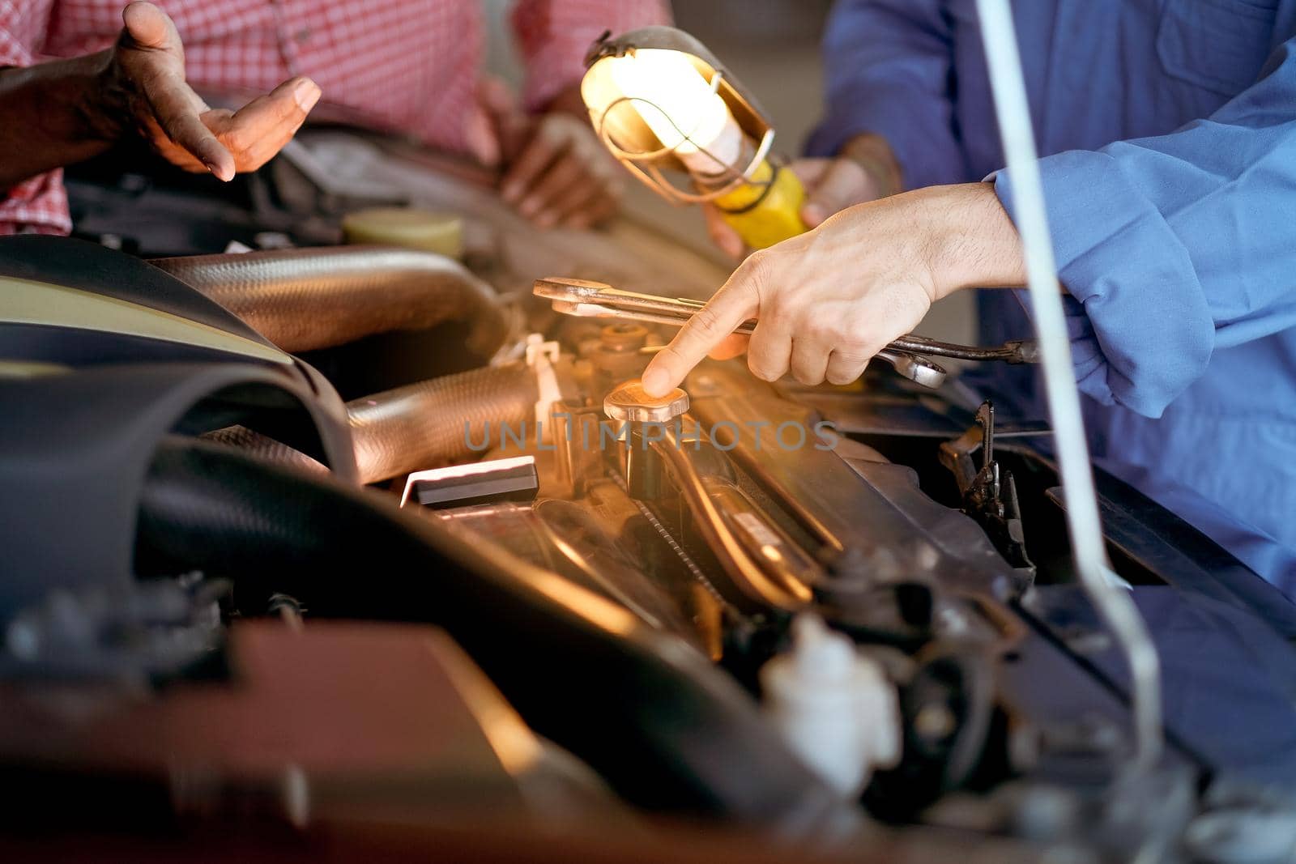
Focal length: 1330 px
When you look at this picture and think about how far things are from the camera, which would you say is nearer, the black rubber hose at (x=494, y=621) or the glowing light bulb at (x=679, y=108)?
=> The black rubber hose is nearer the lens.
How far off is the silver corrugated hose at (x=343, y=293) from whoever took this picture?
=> It's about 84.4 centimeters away.
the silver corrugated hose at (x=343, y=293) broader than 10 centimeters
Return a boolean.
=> False
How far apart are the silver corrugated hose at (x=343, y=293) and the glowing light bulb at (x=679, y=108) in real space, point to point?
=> Somewhere around 24.2 centimeters.
